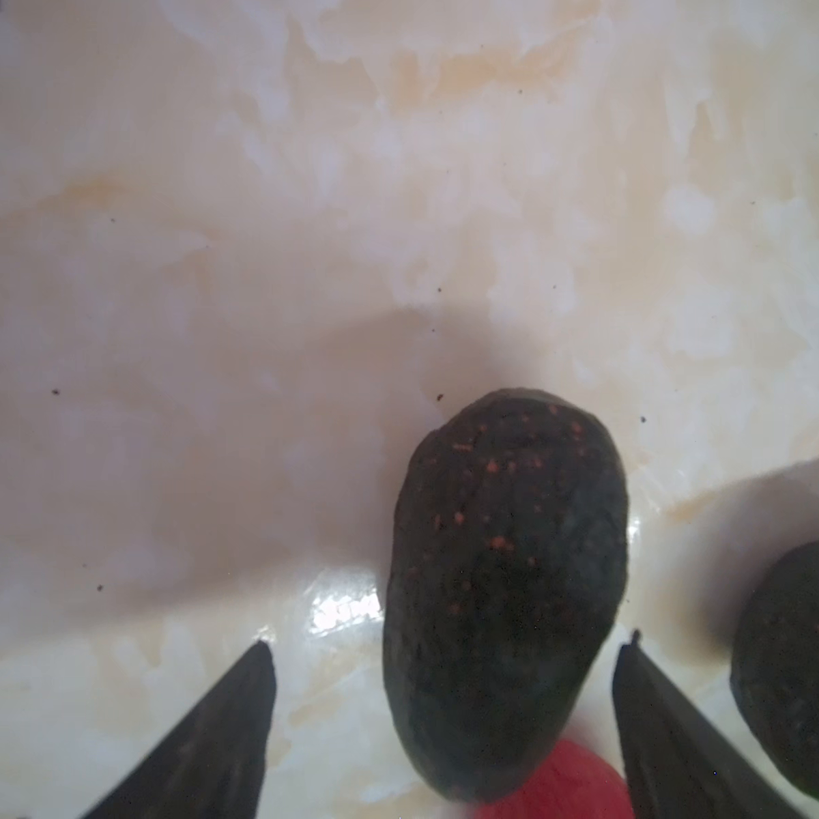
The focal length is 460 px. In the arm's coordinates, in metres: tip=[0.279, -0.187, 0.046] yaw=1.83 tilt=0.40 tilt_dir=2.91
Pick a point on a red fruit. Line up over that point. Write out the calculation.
Red fruit: at (573, 786)
Spot straight below the gripper: (438, 674)
Gap right in the image ≈ 0.041 m
Gap up in the image ≈ -0.050 m
Image right, in the arm's axes = (cos(yaw), sin(yaw)) = (cos(1.83), sin(1.83)) = (-0.256, 0.967)
Image up, in the arm's axes = (-sin(yaw), cos(yaw)) = (-0.967, -0.256)
Move = gap right × image right + gap up × image up = 0.041 × (-0.256, 0.967) + (-0.050) × (-0.967, -0.256) = (0.038, 0.052) m
Target = tip + move = (0.279, -0.187) + (0.038, 0.052) = (0.317, -0.135) m
Length of the move = √(0.038² + 0.052²) = 0.064 m
Lined up before the move (within 0.02 m)? 0.064 ≥ 0.02, so no
